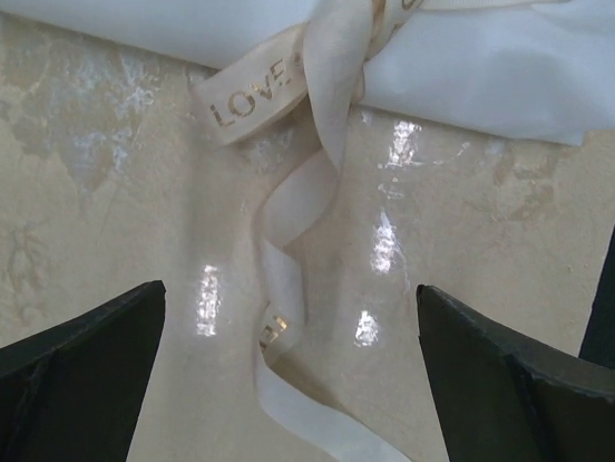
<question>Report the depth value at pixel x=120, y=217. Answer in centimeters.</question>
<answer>21.0 centimeters.</answer>
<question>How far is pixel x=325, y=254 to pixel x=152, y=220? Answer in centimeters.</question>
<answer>8.7 centimeters.</answer>
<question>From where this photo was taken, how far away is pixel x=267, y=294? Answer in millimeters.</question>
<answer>222 millimeters.</answer>
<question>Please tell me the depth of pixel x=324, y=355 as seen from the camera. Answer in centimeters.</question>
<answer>23.1 centimeters.</answer>
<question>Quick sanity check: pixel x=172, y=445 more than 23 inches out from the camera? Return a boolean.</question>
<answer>False</answer>
